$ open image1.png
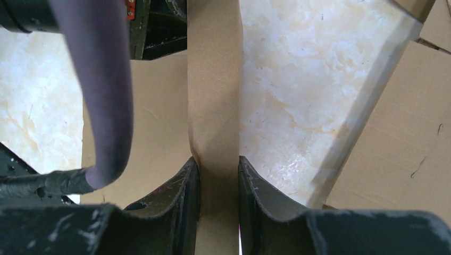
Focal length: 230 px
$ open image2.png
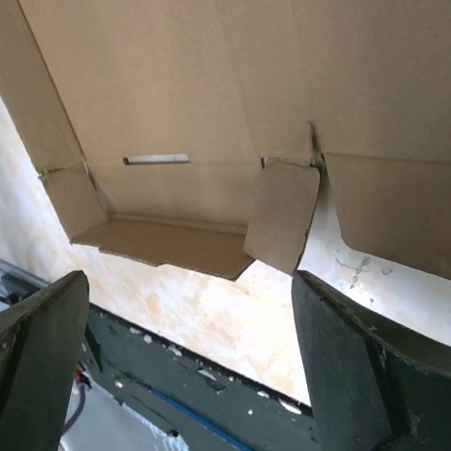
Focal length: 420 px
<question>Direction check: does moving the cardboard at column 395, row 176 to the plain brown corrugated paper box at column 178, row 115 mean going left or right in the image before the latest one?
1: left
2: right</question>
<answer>1</answer>
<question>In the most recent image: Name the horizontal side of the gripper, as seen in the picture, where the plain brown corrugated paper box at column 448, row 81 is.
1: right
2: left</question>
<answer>1</answer>
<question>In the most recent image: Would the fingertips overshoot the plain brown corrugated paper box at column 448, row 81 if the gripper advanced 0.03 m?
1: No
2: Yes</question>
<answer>2</answer>
